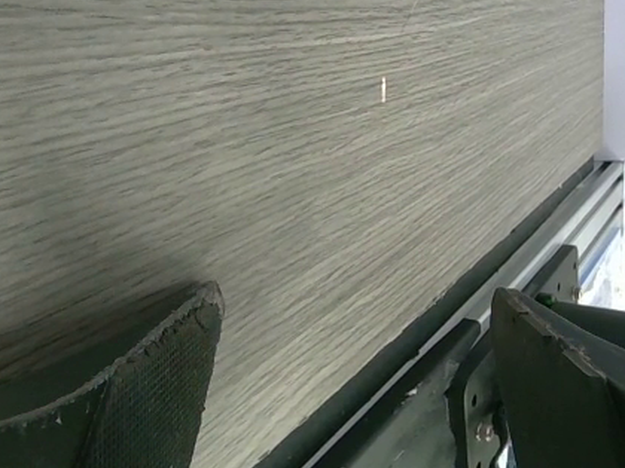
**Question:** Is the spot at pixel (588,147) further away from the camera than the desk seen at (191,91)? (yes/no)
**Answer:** Yes

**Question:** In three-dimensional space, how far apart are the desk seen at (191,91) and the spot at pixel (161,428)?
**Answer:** 77 millimeters

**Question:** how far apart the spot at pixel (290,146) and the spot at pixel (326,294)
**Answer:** 51 millimeters

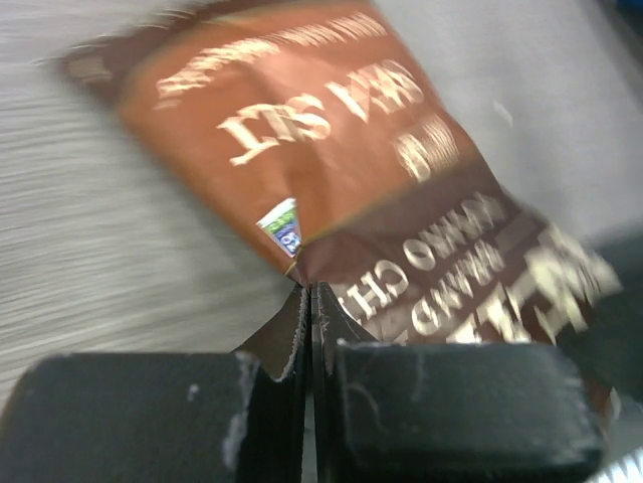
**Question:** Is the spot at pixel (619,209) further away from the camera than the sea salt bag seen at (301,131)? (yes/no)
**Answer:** Yes

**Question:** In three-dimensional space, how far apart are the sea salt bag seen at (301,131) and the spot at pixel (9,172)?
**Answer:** 138 millimeters

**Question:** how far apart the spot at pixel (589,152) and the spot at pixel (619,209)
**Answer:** 45 millimeters

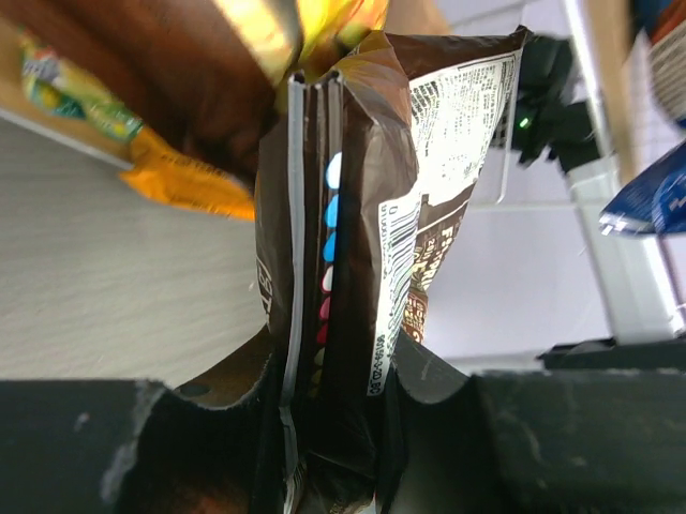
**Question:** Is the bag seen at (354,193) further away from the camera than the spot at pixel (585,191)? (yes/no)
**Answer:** No

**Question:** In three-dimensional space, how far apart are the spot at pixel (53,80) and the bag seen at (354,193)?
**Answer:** 343 millimeters

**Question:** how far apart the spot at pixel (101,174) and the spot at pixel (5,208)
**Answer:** 83 millimeters

